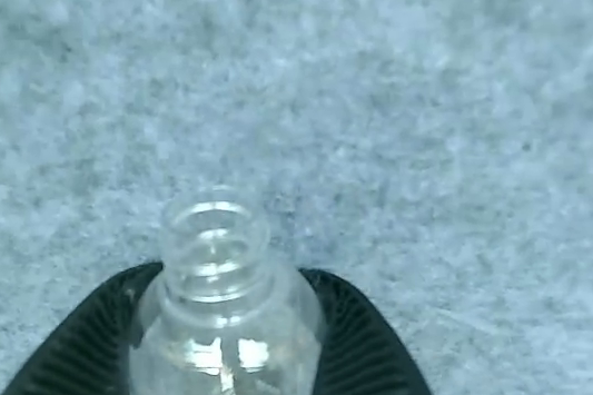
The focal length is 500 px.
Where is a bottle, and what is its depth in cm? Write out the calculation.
Pixel: (196, 315)
Endpoints: (135, 318), (322, 318)
Size in the image = 322 - 135 = 187 px
Actual size ≈ 3.9 cm
Depth = focal length · actual size / size in the image = 500 · 3.9 / 187 = 10.4 cm
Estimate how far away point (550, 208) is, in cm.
10.3
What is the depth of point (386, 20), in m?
0.09
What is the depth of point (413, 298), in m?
0.12
